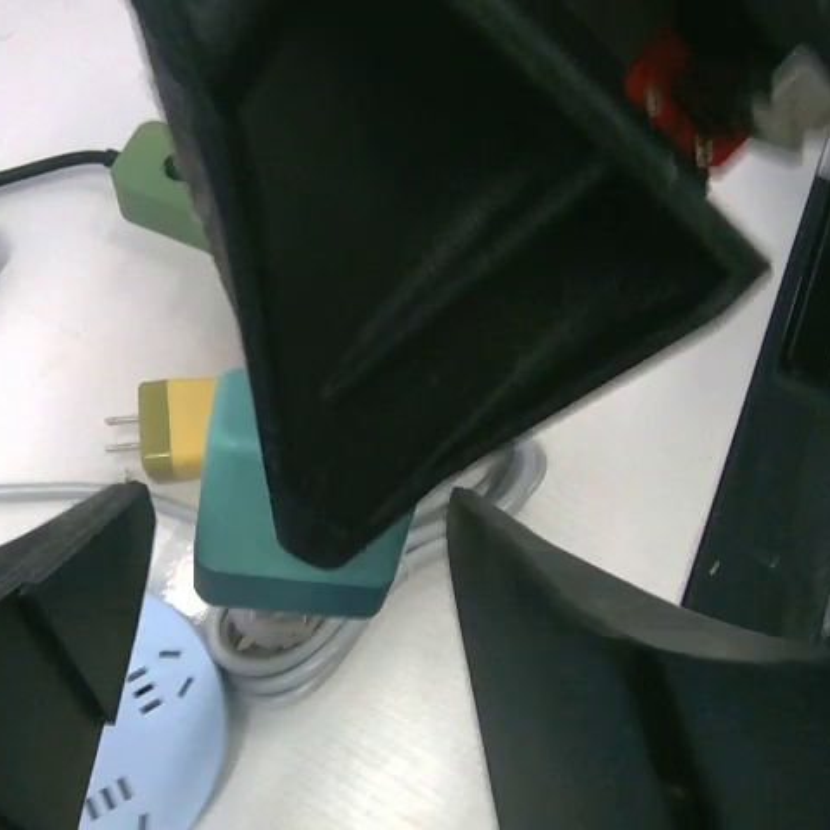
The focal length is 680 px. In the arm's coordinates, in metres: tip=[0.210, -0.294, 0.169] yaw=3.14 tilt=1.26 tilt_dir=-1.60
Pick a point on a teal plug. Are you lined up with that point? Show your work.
Teal plug: pixel (244, 569)
Where the gripper would land if lowered straight down: (298, 494)
Offset right in the picture ≈ -0.011 m
Offset up in the picture ≈ -0.019 m
Picture right, in the arm's axes = (cos(yaw), sin(yaw)) = (cos(3.14), sin(3.14)) = (-1.000, 0.002)
Picture up, in the arm's axes = (-sin(yaw), cos(yaw)) = (-0.002, -1.000)
Move = offset right × picture right + offset up × picture up = -0.011 × (-1.000, 0.002) + (-0.019) × (-0.002, -1.000) = (0.011, 0.019) m
Goal = tip + move = (0.210, -0.294) + (0.011, 0.019) = (0.221, -0.275) m
Distance to move = √(0.011² + 0.019²) = 0.022 m
Lined up (within 0.02 m)? 0.022 ≥ 0.02, so no
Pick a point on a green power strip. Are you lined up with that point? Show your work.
Green power strip: pixel (151, 194)
Where the gripper would land if lowered straight down: (298, 494)
Offset right in the picture ≈ -0.071 m
Offset up in the picture ≈ 0.182 m
Picture right, in the arm's axes = (cos(yaw), sin(yaw)) = (cos(3.14), sin(3.14)) = (-1.000, 0.002)
Picture up, in the arm's axes = (-sin(yaw), cos(yaw)) = (-0.002, -1.000)
Move = offset right × picture right + offset up × picture up = -0.071 × (-1.000, 0.002) + 0.182 × (-0.002, -1.000) = (0.071, -0.182) m
Goal = tip + move = (0.210, -0.294) + (0.071, -0.182) = (0.281, -0.476) m
Distance to move = √(0.071² + (-0.182)²) = 0.195 m
Lined up (within 0.02 m)? 0.195 ≥ 0.02, so no
